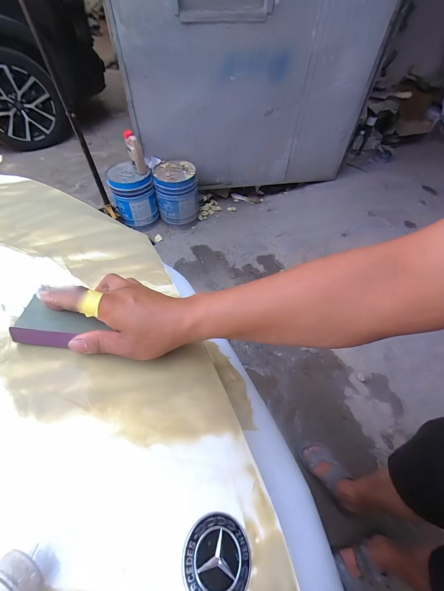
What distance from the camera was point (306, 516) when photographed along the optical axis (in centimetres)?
33.9

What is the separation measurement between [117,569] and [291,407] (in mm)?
992

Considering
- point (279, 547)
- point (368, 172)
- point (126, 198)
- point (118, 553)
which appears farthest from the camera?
point (368, 172)

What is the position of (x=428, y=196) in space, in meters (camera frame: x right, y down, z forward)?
(1.482, -0.709, 1.849)

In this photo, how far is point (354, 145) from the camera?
1.973 m

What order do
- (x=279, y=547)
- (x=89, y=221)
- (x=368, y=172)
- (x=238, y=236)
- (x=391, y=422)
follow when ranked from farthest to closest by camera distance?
(x=368, y=172) → (x=238, y=236) → (x=391, y=422) → (x=89, y=221) → (x=279, y=547)

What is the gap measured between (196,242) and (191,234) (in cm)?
9.3

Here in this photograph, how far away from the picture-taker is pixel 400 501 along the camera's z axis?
0.649 m

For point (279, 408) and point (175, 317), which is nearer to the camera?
point (175, 317)

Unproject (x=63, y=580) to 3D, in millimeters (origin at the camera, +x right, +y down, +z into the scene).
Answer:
(-106, 192, 174)

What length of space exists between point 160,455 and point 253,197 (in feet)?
6.435

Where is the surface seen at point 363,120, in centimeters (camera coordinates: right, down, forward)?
(103.6, -128.2, 189.0)

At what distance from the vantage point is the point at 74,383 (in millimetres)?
255

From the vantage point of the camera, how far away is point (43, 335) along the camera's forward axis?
26.1 cm

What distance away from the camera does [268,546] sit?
0.715 ft

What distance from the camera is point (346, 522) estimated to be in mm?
848

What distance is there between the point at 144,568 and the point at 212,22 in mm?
1647

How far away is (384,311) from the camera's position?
22.8 centimetres

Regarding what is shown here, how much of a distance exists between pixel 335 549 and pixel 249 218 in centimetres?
167.7

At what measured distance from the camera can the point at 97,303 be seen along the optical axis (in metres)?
0.250

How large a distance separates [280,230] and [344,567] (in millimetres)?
1560

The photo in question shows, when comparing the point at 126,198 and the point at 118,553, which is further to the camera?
the point at 126,198

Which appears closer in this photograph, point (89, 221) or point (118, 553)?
point (118, 553)
